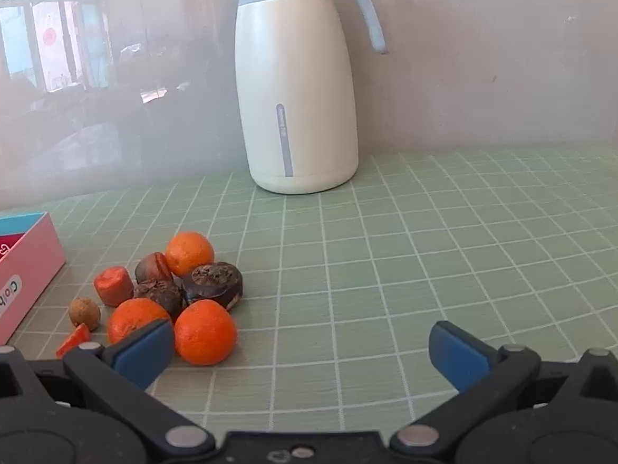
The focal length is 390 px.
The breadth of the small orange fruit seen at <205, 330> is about 38 mm.
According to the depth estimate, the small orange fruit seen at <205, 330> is 218 mm from the camera.
